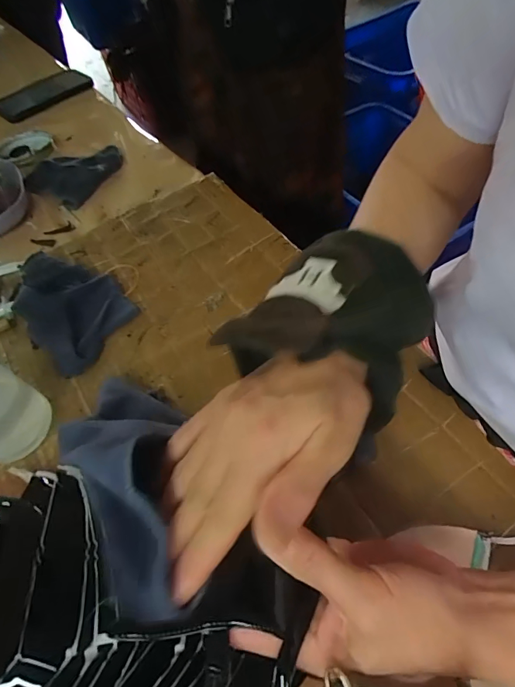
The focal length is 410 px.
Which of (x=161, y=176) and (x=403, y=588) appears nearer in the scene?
(x=403, y=588)

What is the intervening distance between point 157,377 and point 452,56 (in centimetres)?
31.8

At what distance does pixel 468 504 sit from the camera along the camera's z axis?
29.9 cm

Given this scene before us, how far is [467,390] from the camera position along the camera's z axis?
30.1 cm

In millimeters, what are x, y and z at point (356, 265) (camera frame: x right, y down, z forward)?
(60, -48, 251)

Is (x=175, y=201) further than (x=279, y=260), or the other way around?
(x=175, y=201)

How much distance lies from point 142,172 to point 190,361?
33.2 cm

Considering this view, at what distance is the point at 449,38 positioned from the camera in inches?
9.49

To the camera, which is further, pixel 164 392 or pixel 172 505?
pixel 164 392

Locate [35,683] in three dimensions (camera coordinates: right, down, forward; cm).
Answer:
(-11.2, 17.2, 20.9)

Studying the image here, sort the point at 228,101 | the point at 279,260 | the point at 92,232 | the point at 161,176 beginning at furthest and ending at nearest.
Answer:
the point at 228,101 > the point at 161,176 > the point at 92,232 > the point at 279,260

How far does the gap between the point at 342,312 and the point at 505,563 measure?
8.21 inches

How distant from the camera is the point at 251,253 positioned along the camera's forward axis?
454 mm

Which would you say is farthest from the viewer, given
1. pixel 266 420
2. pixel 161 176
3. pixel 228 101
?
pixel 228 101

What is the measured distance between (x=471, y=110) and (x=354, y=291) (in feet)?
0.412

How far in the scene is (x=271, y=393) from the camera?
0.212 m

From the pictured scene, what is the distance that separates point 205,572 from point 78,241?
1.367ft

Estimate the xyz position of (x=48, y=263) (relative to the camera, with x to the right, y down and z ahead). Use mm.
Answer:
(-213, -82, 420)

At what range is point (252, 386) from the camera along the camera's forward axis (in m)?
0.221

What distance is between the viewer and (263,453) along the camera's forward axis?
19.5 cm

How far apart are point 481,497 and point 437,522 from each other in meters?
0.040

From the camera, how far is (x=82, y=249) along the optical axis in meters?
0.477

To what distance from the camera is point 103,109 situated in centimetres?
68.6
